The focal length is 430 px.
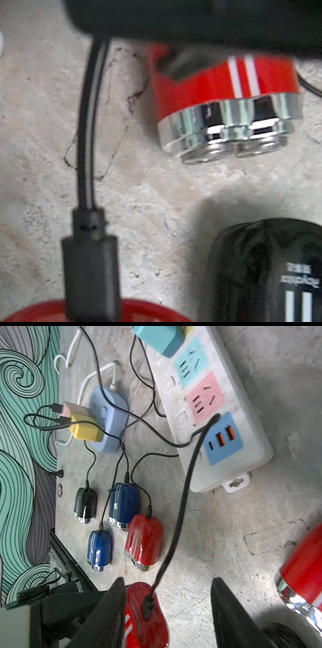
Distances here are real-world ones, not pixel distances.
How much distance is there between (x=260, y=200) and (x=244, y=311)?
0.054m

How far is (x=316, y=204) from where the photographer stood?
0.205 meters

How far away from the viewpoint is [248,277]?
0.162m

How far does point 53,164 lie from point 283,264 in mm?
95

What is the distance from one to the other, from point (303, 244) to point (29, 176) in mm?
108

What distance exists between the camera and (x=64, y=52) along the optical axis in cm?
18.1

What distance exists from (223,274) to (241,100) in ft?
0.202

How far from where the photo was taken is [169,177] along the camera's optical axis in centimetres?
18.6

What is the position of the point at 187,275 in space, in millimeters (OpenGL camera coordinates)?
(10, -46, -181)

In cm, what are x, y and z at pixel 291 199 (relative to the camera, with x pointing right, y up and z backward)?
(5.7, -1.8, -20.2)

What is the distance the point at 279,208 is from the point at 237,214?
2.0 centimetres

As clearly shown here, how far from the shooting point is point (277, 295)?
15.8cm

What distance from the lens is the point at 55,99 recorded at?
177mm

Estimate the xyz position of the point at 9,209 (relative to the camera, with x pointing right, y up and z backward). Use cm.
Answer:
(-6.1, -1.8, -16.3)

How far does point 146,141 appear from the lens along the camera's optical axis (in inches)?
7.32

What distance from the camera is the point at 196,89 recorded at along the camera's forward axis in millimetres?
163

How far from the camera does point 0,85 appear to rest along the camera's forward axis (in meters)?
0.171
